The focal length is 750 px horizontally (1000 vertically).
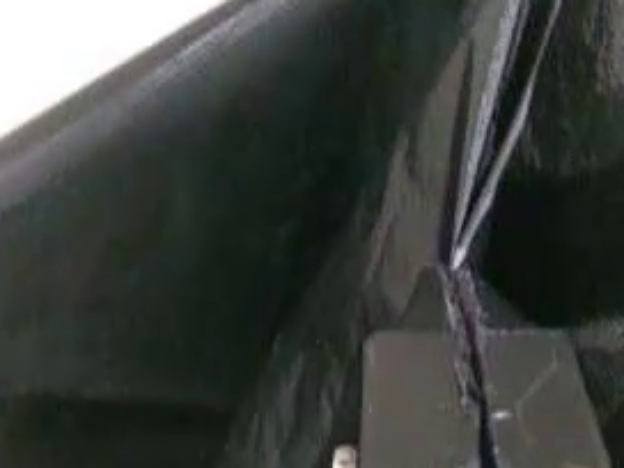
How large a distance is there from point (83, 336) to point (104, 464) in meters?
0.027

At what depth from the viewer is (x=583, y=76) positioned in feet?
0.433

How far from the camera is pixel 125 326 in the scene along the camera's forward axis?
0.546 ft

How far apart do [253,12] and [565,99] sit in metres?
0.066

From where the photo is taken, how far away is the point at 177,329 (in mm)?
173

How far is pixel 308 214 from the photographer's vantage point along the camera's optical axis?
0.159 metres

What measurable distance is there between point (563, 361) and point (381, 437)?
2.7 cm

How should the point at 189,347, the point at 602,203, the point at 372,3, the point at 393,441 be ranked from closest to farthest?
the point at 393,441 < the point at 602,203 < the point at 372,3 < the point at 189,347

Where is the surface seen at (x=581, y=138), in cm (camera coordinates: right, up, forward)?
(4.9, 1.3, 13.1)

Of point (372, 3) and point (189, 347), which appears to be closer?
point (372, 3)

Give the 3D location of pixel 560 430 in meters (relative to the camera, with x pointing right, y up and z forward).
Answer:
(0.030, -0.018, 0.087)

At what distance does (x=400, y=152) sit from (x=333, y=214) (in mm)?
19

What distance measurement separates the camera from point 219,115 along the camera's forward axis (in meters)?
0.162

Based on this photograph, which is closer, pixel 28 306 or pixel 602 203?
pixel 602 203

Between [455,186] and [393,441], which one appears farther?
[455,186]

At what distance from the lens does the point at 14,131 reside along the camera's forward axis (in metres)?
0.156

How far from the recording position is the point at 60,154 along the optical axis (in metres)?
0.152

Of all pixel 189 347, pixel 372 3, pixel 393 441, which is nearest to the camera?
pixel 393 441

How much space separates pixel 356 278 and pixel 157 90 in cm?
5.0

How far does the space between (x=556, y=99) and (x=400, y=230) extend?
0.112 ft

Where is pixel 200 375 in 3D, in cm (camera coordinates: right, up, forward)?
(-2.6, -2.5, 17.8)

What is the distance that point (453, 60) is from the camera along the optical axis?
143mm

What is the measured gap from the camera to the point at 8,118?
168mm
